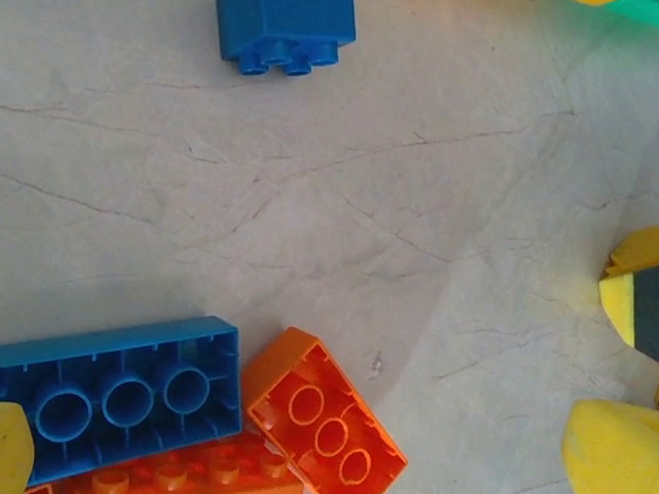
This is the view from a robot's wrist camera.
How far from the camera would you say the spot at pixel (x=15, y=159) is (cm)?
13.9 cm

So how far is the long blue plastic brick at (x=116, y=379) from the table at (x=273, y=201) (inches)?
3.0 in

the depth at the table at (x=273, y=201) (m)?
0.183 m

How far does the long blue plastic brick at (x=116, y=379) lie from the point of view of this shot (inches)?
5.4 in

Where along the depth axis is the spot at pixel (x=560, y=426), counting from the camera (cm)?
28.2 cm

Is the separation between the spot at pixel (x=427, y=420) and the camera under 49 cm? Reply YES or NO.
YES

